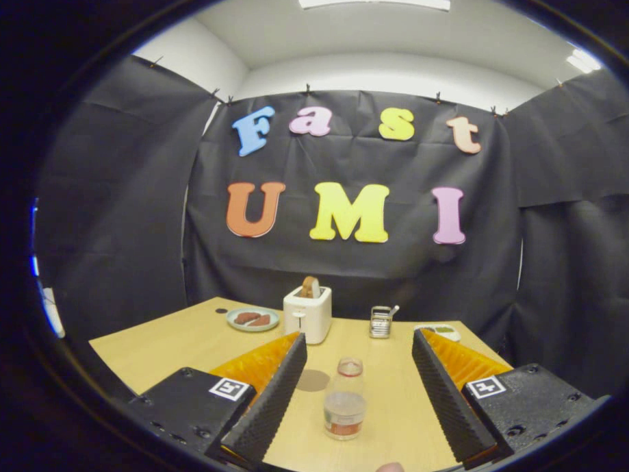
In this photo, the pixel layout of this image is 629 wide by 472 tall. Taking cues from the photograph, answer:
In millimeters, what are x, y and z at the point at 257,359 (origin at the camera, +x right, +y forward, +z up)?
(-35, 103, -76)

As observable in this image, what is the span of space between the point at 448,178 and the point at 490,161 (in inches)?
11.96

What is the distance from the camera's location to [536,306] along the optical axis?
1.858 ft

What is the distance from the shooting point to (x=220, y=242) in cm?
113.8

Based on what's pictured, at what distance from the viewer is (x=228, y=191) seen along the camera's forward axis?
3.931 ft

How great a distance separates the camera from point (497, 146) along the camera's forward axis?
33.30 inches

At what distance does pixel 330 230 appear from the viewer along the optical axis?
99.3 cm

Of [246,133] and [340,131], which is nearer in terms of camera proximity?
[340,131]

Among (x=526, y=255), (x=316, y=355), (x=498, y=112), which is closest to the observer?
(x=316, y=355)

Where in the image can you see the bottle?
(345, 402)

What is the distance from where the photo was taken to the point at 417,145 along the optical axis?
972 mm

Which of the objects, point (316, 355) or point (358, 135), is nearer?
point (316, 355)

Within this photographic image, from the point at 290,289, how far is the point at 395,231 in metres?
0.552

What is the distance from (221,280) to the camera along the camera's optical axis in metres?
1.119

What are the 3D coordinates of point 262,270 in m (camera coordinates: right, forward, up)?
(-0.254, 1.046, -0.186)

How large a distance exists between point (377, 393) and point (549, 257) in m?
0.942

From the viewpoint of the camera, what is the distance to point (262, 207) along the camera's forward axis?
111.6 cm

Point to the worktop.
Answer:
(174, 349)

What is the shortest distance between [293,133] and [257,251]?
0.759 meters
